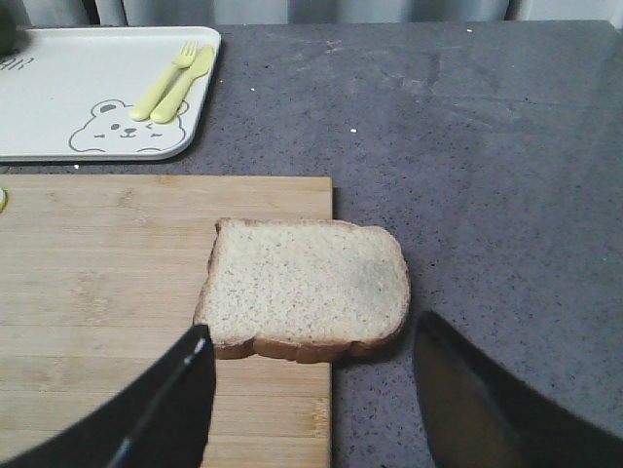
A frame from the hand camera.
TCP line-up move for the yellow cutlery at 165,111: 154 mm to the left / 4 mm up
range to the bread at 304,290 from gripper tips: 199 mm
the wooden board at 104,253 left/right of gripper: left
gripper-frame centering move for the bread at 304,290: 7 mm to the left / 81 mm down
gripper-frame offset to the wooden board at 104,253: 158 mm to the left / 78 mm down / 233 mm forward
